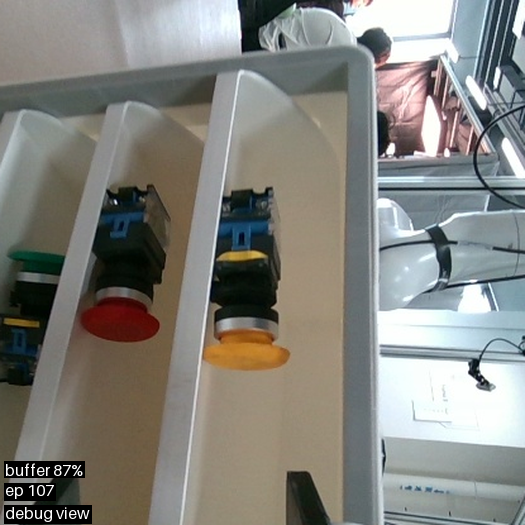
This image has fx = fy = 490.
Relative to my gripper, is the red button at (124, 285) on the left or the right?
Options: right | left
left
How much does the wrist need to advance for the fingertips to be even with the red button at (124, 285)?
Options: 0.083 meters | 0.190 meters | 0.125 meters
0.083 meters
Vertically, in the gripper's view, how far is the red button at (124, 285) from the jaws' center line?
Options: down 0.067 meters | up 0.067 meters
up 0.067 meters
